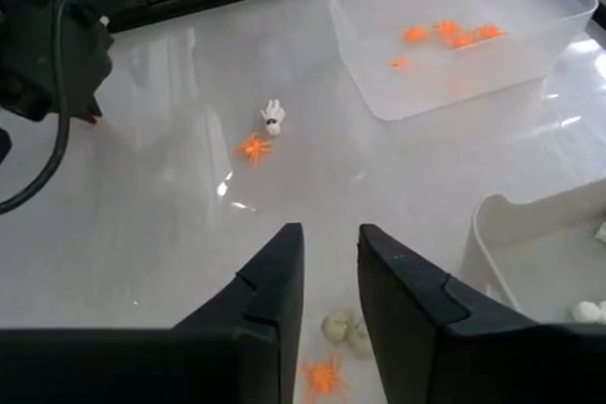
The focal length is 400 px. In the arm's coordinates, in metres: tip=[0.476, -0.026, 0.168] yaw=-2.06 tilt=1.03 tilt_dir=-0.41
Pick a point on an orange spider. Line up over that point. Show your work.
Orange spider: pixel (325, 384)
Going straight down, the gripper lands at: (356, 378)
Error right in the picture ≈ -0.019 m
Error up in the picture ≈ -0.003 m
Picture right, in the arm's axes = (cos(yaw), sin(yaw)) = (cos(-2.06), sin(-2.06)) = (-0.470, -0.883)
Picture up, in the arm's axes = (-sin(yaw), cos(yaw)) = (0.883, -0.470)
Move = error right × picture right + error up × picture up = -0.019 × (-0.470, -0.883) + (-0.003) × (0.883, -0.470) = (0.006, 0.018) m
Goal = tip + move = (0.476, -0.026) + (0.006, 0.018) = (0.482, -0.008) m
Length of the move = √(0.006² + 0.018²) = 0.019 m
Lined up already (within 0.02 m)? 0.019 < 0.02, so yes
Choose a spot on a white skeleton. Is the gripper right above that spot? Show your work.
White skeleton: pixel (273, 114)
Going straight down, the gripper lands at: (356, 378)
Error right in the picture ≈ -0.054 m
Error up in the picture ≈ 0.206 m
Picture right, in the arm's axes = (cos(yaw), sin(yaw)) = (cos(-2.06), sin(-2.06)) = (-0.470, -0.883)
Picture up, in the arm's axes = (-sin(yaw), cos(yaw)) = (0.883, -0.470)
Move = error right × picture right + error up × picture up = -0.054 × (-0.470, -0.883) + 0.206 × (0.883, -0.470) = (0.207, -0.049) m
Goal = tip + move = (0.476, -0.026) + (0.207, -0.049) = (0.683, -0.075) m
Length of the move = √(0.207² + (-0.049)²) = 0.213 m
Lined up (within 0.02 m)? 0.213 ≥ 0.02, so no
